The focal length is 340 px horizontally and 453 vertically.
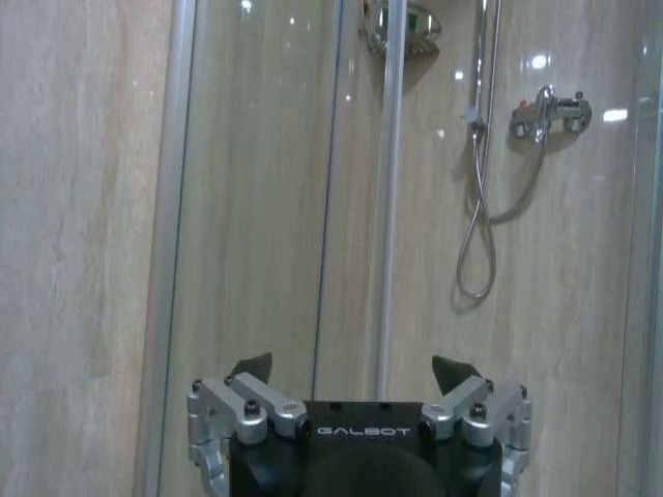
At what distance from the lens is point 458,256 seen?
114.8cm

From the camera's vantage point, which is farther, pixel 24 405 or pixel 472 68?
pixel 472 68

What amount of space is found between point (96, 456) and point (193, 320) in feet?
0.766

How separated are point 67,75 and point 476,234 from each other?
3.572 feet

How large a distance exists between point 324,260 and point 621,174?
2.875 ft

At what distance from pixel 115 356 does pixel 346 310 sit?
2.419ft

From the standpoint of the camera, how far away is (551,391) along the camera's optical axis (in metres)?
0.975

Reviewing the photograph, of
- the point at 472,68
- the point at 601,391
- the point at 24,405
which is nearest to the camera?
the point at 24,405

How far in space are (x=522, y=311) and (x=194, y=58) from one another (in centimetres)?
102.6

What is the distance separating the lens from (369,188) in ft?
4.232

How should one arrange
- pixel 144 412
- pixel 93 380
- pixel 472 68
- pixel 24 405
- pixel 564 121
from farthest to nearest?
pixel 472 68 > pixel 564 121 > pixel 144 412 > pixel 93 380 > pixel 24 405

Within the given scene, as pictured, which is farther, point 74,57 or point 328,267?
point 328,267

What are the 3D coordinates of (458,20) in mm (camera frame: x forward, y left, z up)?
(1236, -449, 642)

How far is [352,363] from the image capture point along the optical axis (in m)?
1.237

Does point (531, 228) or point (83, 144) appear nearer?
point (83, 144)

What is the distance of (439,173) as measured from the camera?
1.211 metres

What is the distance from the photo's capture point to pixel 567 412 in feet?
3.118

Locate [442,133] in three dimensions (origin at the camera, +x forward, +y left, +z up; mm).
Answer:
(1224, -387, 326)

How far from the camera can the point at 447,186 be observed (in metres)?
1.193

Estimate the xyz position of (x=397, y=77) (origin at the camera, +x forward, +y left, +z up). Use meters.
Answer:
(0.453, -0.082, 0.177)

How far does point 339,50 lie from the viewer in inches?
44.51

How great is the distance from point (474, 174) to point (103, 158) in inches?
41.35

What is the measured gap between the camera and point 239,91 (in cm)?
79.5
